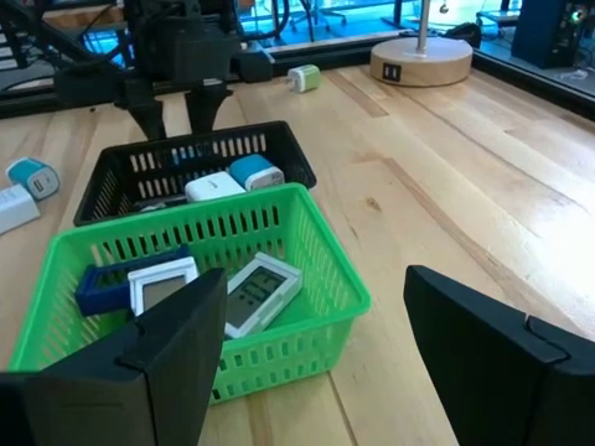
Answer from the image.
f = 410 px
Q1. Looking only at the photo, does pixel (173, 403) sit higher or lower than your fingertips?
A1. lower

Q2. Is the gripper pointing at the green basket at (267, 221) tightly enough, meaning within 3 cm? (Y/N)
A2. N

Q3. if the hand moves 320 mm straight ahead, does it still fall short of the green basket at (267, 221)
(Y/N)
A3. N

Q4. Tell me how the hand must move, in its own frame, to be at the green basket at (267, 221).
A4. left 2.4 cm, down 3.8 cm and forward 15.2 cm

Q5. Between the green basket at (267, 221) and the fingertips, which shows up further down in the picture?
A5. the fingertips

